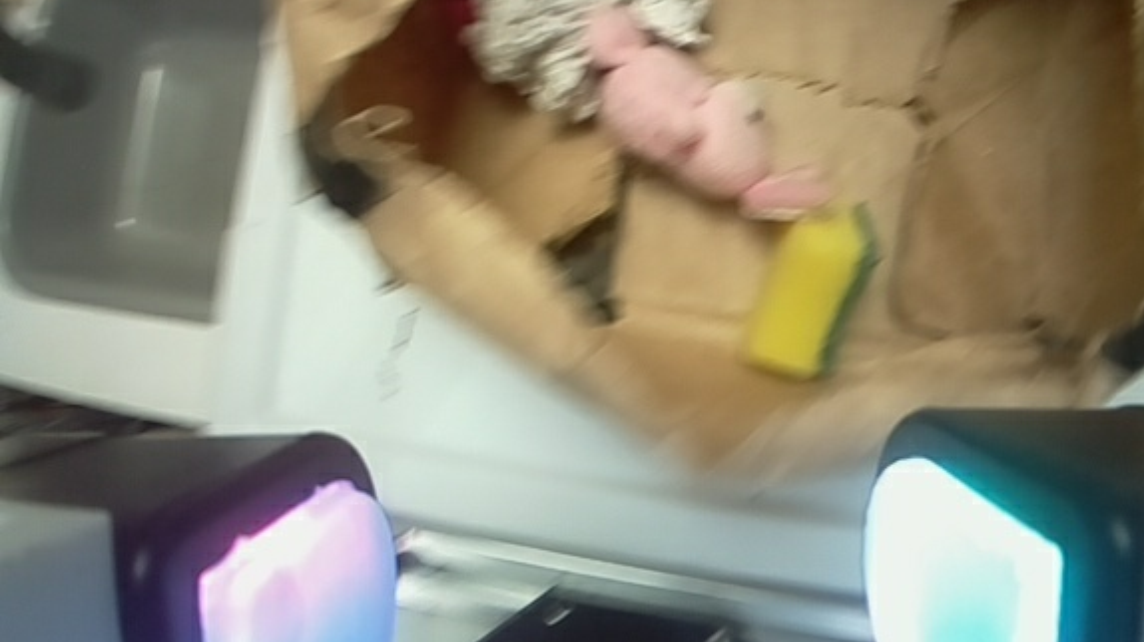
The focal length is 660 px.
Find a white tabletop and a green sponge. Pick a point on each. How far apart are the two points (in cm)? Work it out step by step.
White tabletop: at (341, 353), depth ≈ 27.4 cm
Green sponge: at (812, 296), depth ≈ 20.9 cm
Difference across the image ≈ 18.0 cm
Depth difference = 27.4 - 20.9 = 6.5 cm
Distance = sqrt(difference across the image^2 + depth difference^2) = sqrt(18.0^2 + 6.5^2) = 19.1 cm
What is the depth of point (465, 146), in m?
0.268
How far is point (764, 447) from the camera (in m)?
0.127
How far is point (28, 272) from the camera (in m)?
0.340
